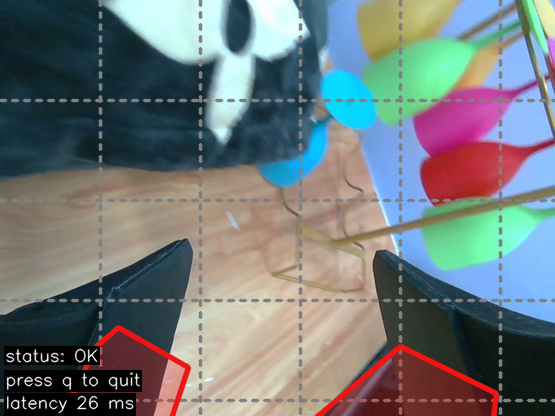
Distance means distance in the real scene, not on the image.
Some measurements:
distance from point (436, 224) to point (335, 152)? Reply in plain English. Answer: Best guess: 11.5 inches.
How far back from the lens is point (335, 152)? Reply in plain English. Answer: 25.4 inches or so.
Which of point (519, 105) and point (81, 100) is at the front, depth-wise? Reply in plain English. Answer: The closer one is point (81, 100).
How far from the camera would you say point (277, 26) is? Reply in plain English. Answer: Approximately 9.9 inches.
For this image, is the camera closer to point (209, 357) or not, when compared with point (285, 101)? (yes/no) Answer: No
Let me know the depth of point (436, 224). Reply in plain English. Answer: Maybe 15.6 inches.
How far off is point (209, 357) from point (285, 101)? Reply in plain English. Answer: Somewhere around 11.2 inches.
